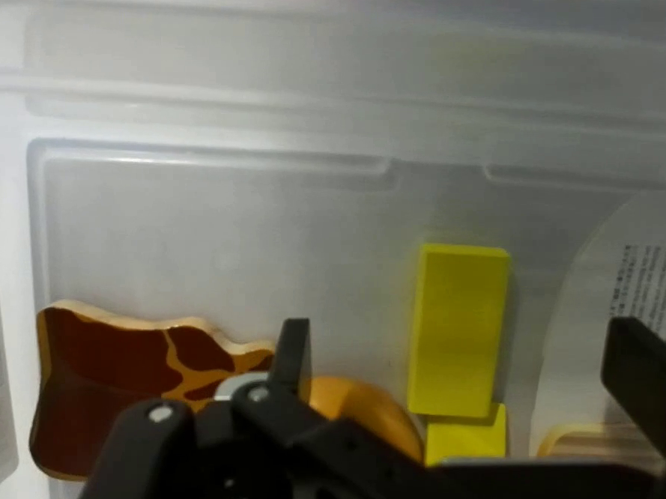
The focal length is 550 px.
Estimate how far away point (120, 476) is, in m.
0.091
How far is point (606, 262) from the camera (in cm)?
19.9
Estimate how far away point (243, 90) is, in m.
0.186
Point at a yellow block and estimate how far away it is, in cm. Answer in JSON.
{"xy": [464, 270], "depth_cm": 18.7}
